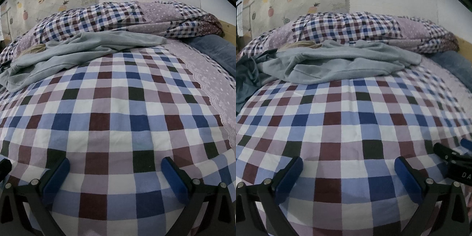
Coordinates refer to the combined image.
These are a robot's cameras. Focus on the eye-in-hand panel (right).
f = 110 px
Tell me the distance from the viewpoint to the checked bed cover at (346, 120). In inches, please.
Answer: That's 6.0 in.
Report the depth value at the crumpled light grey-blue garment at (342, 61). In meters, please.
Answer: 0.260 m.
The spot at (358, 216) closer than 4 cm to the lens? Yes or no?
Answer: no
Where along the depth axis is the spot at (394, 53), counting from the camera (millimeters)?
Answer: About 288 mm from the camera.
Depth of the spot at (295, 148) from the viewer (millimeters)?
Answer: Roughly 118 mm.
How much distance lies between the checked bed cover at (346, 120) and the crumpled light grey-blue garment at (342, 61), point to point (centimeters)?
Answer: ~18.2 cm
